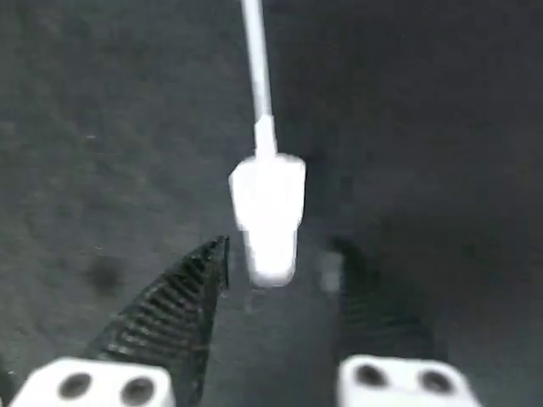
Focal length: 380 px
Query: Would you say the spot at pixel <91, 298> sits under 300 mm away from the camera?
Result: yes
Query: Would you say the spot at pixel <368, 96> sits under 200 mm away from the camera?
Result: yes
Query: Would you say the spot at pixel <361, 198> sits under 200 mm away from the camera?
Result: yes
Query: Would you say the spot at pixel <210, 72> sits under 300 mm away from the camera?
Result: yes
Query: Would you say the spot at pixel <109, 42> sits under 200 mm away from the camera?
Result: yes
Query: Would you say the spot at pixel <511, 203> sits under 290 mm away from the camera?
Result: yes
